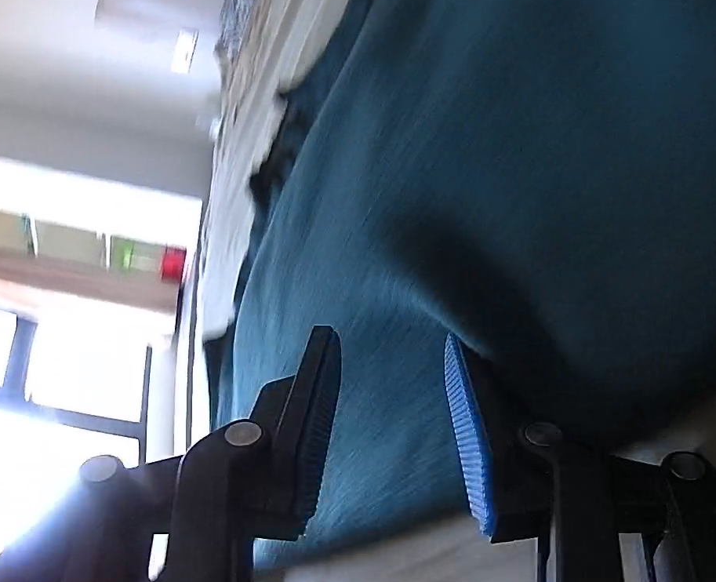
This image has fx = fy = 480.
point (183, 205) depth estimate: 91.7 inches
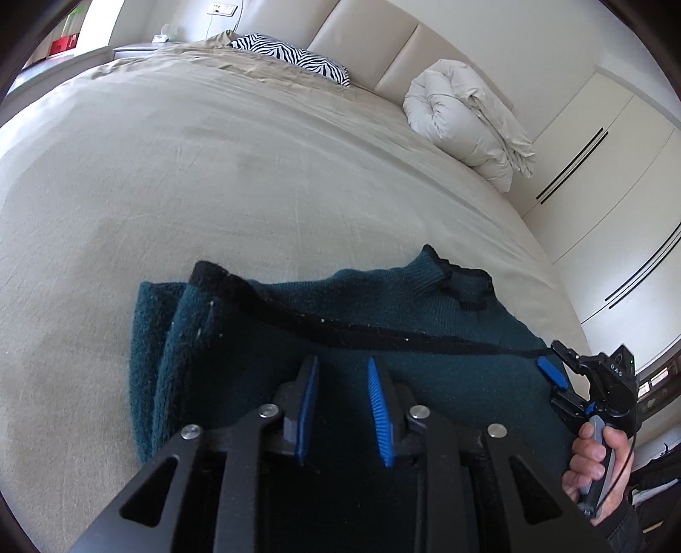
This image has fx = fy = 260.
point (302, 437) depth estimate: 2.7 inches
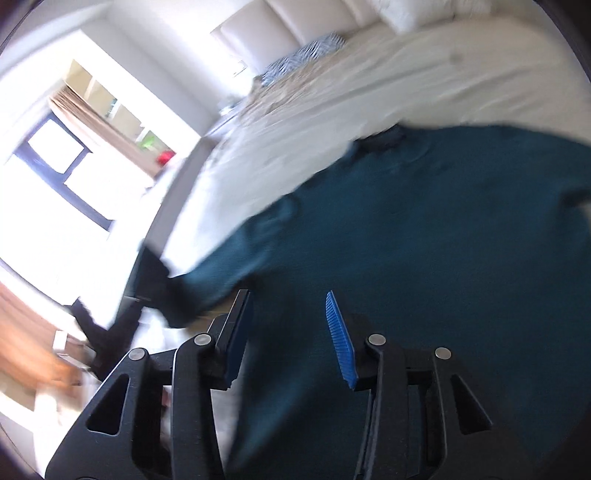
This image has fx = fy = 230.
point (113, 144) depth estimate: 70.7 inches
